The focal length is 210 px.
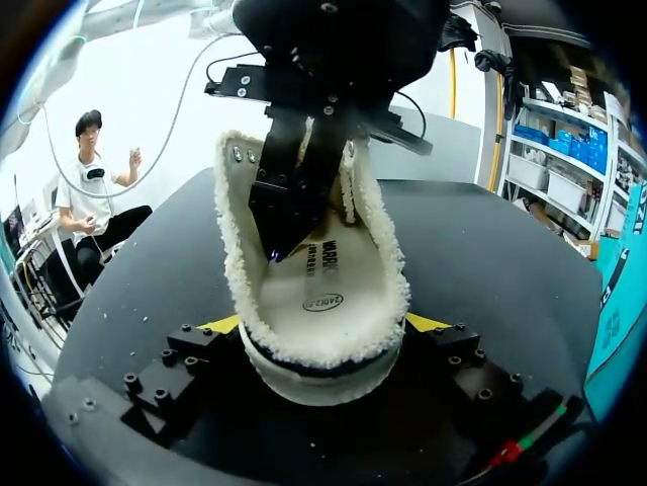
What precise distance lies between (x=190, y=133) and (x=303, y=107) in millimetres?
1580

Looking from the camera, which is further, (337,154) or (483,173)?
(483,173)

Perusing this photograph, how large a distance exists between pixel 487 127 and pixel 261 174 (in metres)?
2.34

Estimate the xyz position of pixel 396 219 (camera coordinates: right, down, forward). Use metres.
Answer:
(0.079, -0.025, 0.231)

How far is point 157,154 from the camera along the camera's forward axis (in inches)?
43.60

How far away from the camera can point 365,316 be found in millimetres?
72

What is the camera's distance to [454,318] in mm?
111

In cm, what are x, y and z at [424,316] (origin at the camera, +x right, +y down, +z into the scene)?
(6.0, 4.6, 11.6)

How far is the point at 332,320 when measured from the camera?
0.07 m

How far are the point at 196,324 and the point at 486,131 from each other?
2398 millimetres

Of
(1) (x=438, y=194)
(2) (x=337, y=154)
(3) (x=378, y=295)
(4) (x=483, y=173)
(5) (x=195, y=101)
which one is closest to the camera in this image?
(3) (x=378, y=295)

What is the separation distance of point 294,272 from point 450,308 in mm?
104

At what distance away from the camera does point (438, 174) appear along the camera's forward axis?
1.275 feet

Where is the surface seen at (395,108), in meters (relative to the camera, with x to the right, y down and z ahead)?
(0.119, -0.231, 0.303)

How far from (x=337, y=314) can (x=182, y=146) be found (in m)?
1.67

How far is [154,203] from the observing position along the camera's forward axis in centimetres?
131.5

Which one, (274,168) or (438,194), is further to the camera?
(438,194)

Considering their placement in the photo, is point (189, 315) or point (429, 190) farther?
point (429, 190)

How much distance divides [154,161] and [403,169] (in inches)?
67.42

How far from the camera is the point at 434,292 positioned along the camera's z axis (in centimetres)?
13.3

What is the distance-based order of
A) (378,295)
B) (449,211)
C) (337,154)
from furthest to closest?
(449,211) > (337,154) > (378,295)

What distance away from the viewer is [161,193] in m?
1.30

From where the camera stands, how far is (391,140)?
109 mm
